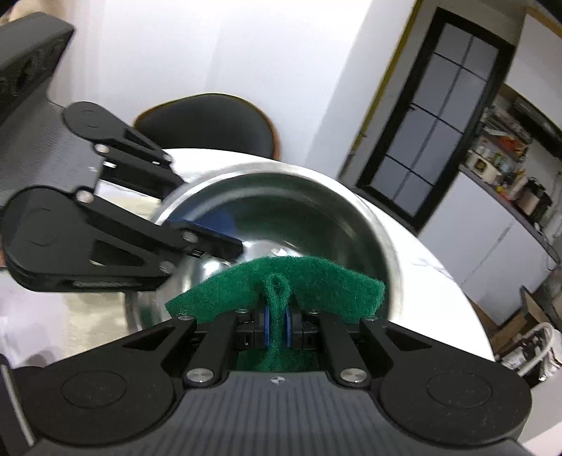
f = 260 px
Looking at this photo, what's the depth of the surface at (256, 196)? 15.2 cm
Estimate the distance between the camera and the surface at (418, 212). 212.3 cm
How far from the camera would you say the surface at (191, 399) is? 4.8 cm
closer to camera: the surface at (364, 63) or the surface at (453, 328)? The surface at (453, 328)
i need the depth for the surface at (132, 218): 10.5 cm
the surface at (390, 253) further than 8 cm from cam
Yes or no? Yes
